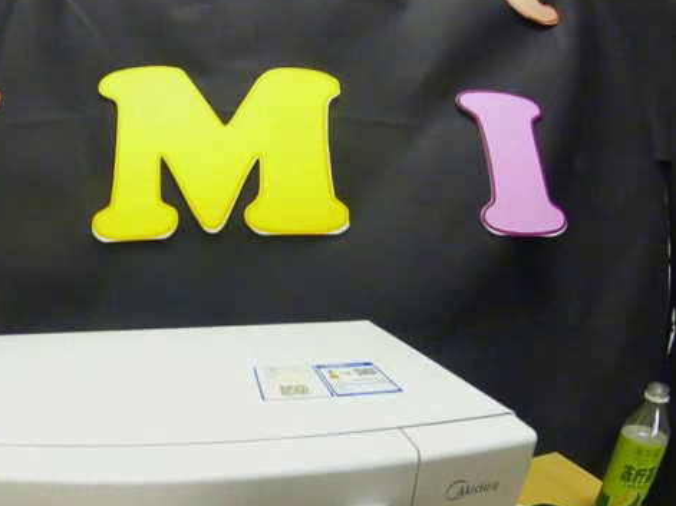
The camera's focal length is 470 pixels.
Q: For this image, determine the depth of the spot at [540, 191].
A: 71.2 cm
Q: Please tell me the depth of the spot at [5, 281] as seen from the camera.
A: 47.1 cm
Q: What is the distance between the camera and the spot at [409, 43]?
A: 70.2 cm
Q: Find the distance between the spot at [447, 63] and the spot at [5, 281].
A: 76.5 cm
Q: How far does the spot at [593, 118] lie from the point of view of this shot?
A: 77.2 cm
